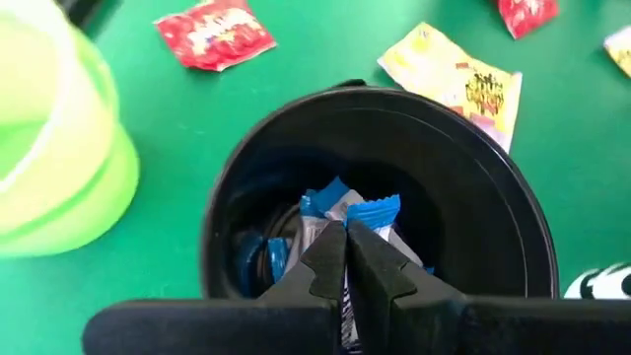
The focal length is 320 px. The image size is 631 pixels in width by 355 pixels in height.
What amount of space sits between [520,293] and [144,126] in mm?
274

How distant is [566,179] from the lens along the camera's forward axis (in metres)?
0.279

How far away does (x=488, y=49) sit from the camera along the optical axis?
0.318 m

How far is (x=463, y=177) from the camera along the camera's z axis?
0.555 ft

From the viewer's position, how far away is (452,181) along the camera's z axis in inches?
6.95

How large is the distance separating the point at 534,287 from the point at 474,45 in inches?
10.47

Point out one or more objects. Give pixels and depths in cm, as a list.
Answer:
- blue-and-white candy packet (373, 213): 11.0 cm
- black bucket (493, 197): 15.7 cm

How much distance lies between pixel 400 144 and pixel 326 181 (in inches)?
2.29

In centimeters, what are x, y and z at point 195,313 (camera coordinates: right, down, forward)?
(-1.3, 1.4, 3.5)

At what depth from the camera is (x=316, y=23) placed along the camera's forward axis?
307mm

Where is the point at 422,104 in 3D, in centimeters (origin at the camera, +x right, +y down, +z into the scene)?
(5.0, -3.7, 15.3)

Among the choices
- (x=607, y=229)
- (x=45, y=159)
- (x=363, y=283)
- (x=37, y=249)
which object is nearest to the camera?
(x=363, y=283)

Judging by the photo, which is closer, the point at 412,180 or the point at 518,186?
the point at 518,186

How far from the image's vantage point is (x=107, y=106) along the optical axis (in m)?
0.169

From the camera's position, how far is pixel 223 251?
0.136 meters

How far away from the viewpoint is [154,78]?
0.891 feet

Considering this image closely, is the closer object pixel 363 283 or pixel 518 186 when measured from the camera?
pixel 363 283

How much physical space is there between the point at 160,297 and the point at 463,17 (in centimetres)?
37.7
